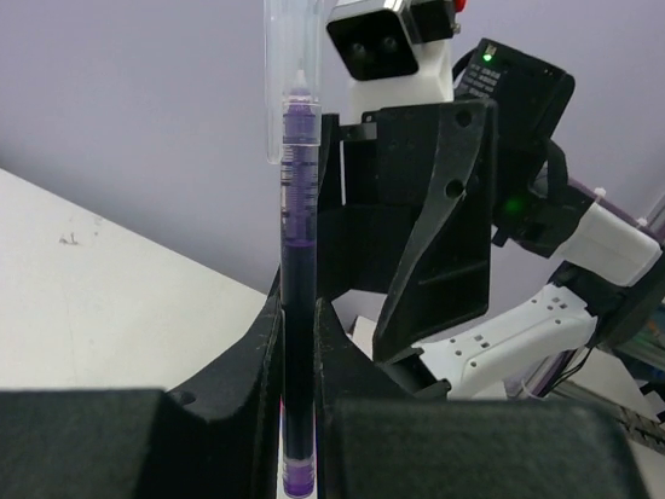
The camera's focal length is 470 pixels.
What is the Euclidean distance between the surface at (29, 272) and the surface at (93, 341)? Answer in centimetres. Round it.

approx 14 centimetres

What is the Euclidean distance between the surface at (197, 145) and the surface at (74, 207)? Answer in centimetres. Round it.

approx 23 centimetres

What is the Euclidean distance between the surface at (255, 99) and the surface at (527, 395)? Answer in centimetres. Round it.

approx 63 centimetres

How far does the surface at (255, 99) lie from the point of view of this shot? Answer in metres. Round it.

0.70 metres from the camera.

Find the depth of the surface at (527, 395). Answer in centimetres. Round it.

I'd say 76 centimetres.

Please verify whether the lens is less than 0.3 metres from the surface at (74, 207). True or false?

false

